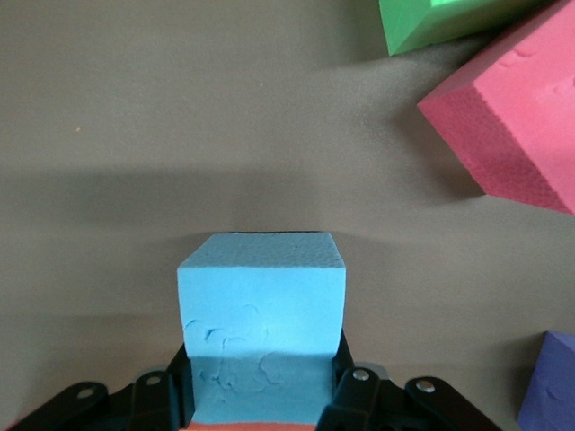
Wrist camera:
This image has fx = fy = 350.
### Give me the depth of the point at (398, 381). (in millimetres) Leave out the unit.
201

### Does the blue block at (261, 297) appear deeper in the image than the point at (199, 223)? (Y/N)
N

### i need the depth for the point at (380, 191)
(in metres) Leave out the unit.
0.181

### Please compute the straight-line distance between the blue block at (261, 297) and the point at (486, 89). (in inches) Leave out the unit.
4.1

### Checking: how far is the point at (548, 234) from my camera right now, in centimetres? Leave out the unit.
18.1

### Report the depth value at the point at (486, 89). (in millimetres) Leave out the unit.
114

